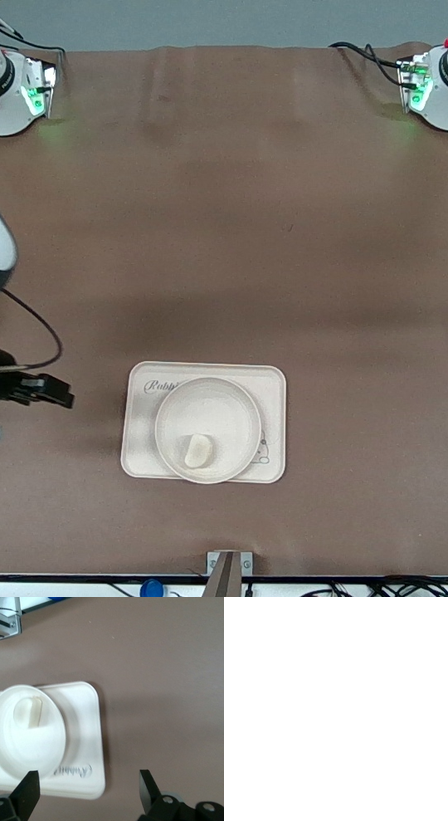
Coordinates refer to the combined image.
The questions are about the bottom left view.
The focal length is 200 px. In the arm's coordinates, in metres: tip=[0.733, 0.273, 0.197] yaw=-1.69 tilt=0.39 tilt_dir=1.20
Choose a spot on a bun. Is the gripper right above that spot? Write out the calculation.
Bun: at (28, 711)
Where the gripper would land: (136, 735)
Gap right in the image ~ -0.194 m
Gap up in the image ~ 0.042 m
Image right, in the arm's axes = (cos(yaw), sin(yaw)) = (cos(-1.69), sin(-1.69)) = (-0.119, -0.993)
Image up, in the arm's axes = (-sin(yaw), cos(yaw)) = (0.993, -0.119)
Move = gap right * image right + gap up * image up = -0.194 * (-0.119, -0.993) + 0.042 * (0.993, -0.119) = (0.065, 0.188) m
Target = tip + move = (0.733, 0.273) + (0.065, 0.188) = (0.798, 0.461) m
Distance to move = sqrt(0.065**2 + 0.188**2) = 0.199 m
Lined up (within 0.02 m)? 0.199 >= 0.02, so no
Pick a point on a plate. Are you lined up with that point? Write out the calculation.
Plate: at (27, 739)
Where the gripper would land: (136, 735)
Gap right in the image ~ -0.236 m
Gap up in the image ~ -0.021 m
Image right, in the arm's axes = (cos(yaw), sin(yaw)) = (cos(-1.69), sin(-1.69)) = (-0.119, -0.993)
Image up, in the arm's axes = (-sin(yaw), cos(yaw)) = (0.993, -0.119)
Move = gap right * image right + gap up * image up = -0.236 * (-0.119, -0.993) + (-0.021) * (0.993, -0.119) = (0.007, 0.237) m
Target = tip + move = (0.733, 0.273) + (0.007, 0.237) = (0.740, 0.510) m
Distance to move = sqrt(0.007**2 + 0.237**2) = 0.237 m
Lined up (within 0.02 m)? 0.237 >= 0.02, so no
